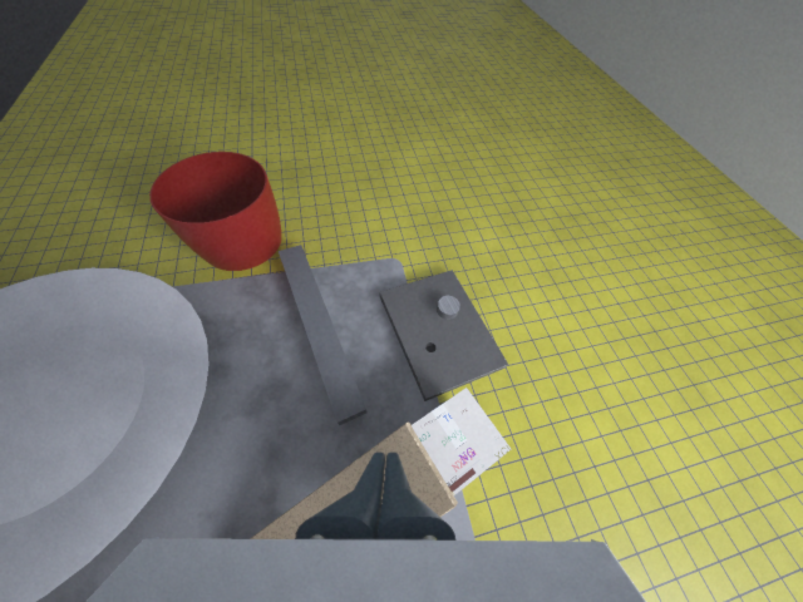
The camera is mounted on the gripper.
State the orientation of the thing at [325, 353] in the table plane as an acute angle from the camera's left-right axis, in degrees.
~65°
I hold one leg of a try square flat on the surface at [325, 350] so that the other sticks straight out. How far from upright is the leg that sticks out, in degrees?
~0°
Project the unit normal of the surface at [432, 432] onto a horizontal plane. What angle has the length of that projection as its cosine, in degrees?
~90°
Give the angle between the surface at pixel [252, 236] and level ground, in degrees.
~86°
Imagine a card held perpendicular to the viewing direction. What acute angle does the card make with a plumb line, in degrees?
~59°
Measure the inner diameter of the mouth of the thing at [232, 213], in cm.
~9cm
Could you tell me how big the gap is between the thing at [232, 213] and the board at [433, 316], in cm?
~11cm
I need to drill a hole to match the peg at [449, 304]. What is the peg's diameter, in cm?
~2cm
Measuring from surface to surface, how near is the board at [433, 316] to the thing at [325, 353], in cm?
~4cm
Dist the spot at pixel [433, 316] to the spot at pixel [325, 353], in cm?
~9cm
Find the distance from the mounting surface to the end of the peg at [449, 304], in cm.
~1cm
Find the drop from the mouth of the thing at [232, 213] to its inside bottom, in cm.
~6cm
